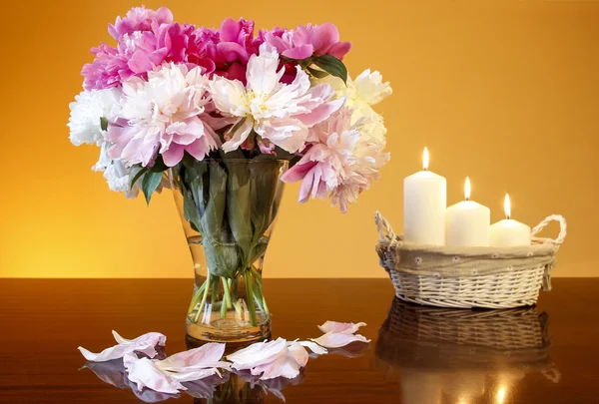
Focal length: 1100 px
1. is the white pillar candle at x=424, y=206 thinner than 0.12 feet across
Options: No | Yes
No
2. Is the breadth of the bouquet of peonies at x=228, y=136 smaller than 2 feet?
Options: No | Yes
Yes
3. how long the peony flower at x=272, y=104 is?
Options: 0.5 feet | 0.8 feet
0.5 feet
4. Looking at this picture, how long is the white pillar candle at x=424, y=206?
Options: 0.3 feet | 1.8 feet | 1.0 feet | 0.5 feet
0.5 feet
